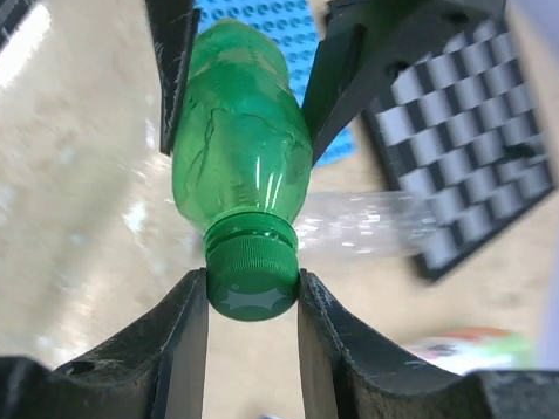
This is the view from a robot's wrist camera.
dist the green bottle seen at (241, 150) to the chessboard seen at (457, 138) in centimeters?
=> 44.9cm
Tell me the width of the green cap seen at (252, 260) in the real world. Answer in centimeters.
=> 2.8cm
So how far away from us is the chessboard seen at (457, 138) in this picture in centimeters?
=> 53.6cm
